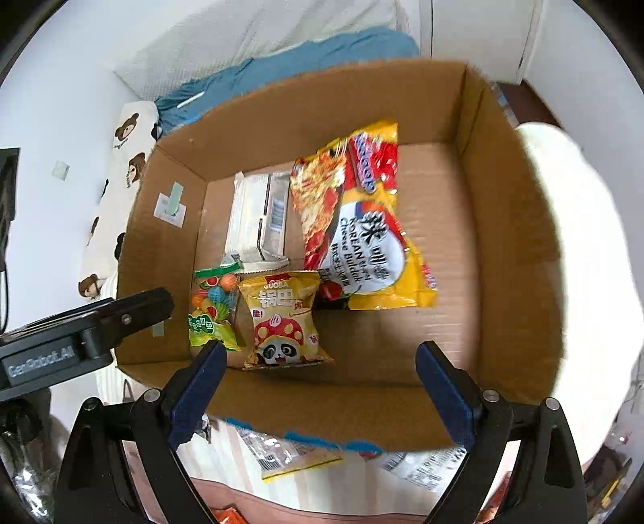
Determine whether the point at (x=139, y=252) or the point at (x=191, y=382) is closer to the camera.
Options: the point at (x=191, y=382) | the point at (x=139, y=252)

the point at (x=191, y=382)

Say the depth of the point at (x=448, y=277).
Options: 9.9 cm | 19.0 cm | 36.8 cm

19.0 cm

What depth would a depth sensor at the camera report for the point at (x=332, y=267)?
Options: 40.3 cm | 19.3 cm

19.3 cm

nearer the camera? the point at (x=444, y=171) or the point at (x=377, y=106)
Options: the point at (x=377, y=106) | the point at (x=444, y=171)

the point at (x=377, y=106)

how far between the point at (x=444, y=171) and the point at (x=191, y=382)
Options: 25.3 cm | 51.3 cm | 104.0 cm | 211.1 cm

25.3 cm

depth from camera for the point at (x=322, y=374)
Options: 39.7 cm | 20.3 cm | 10.4 cm

20.3 cm

Determine the distance from the point at (x=139, y=252) to the point at (x=322, y=374).
Options: 21.8 cm | 13.9 cm | 8.8 cm | 34.4 cm

21.8 cm

